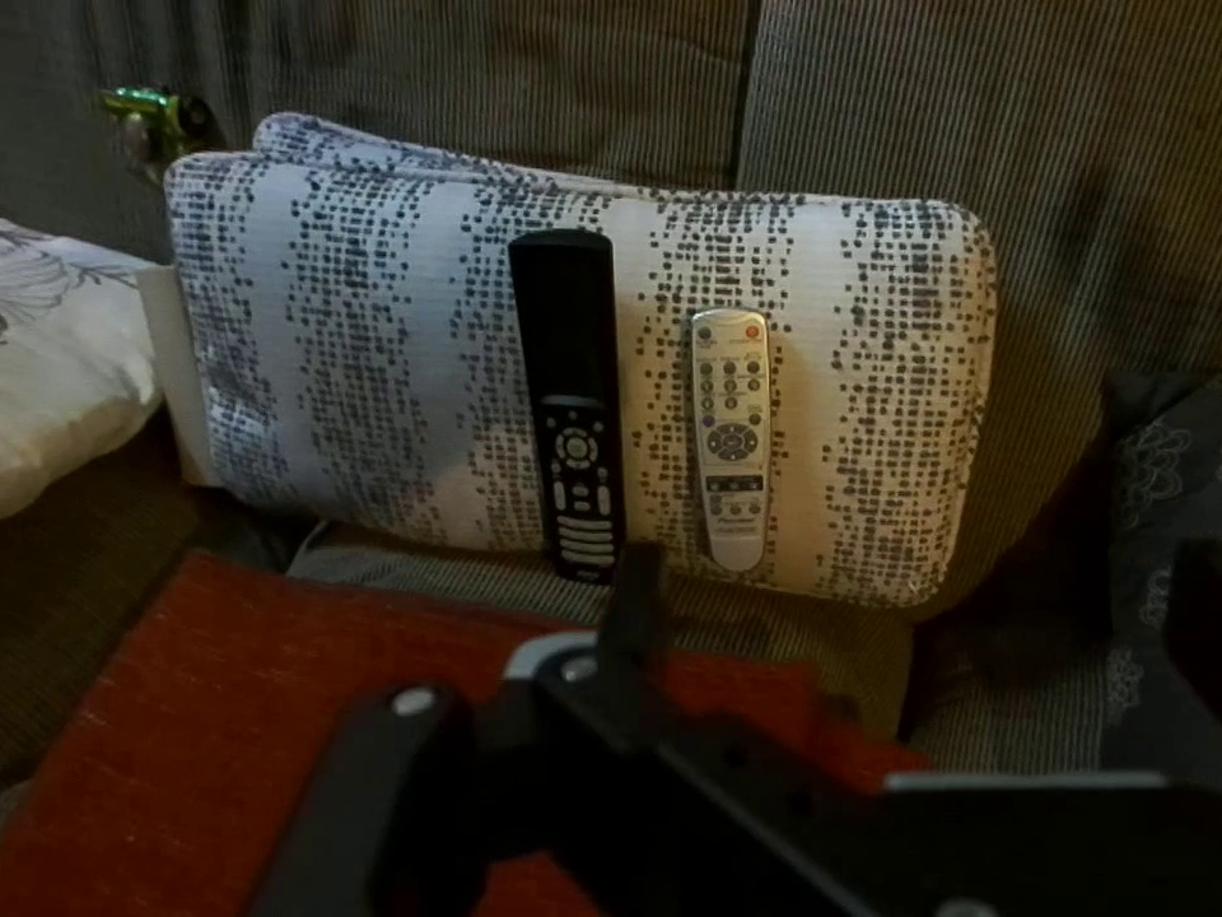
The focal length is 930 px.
how far between the black remote seen at <563, 275> and the silver remote seen at <726, 329>
3.8 inches
Quick check: width of the silver remote seen at <726, 329>?
1.7 inches
Please, the length of the black remote seen at <563, 275>?
8.9 inches
i need the depth for the black remote seen at <563, 275>
20.8 inches
How wide is the black remote seen at <563, 275>, for grasping purposes?
2.1 inches
Estimate the physical length of the silver remote seen at <726, 329> from the picture.
6.5 inches
What's the camera's distance to the silver remote seen at <726, 329>?
21.5 inches
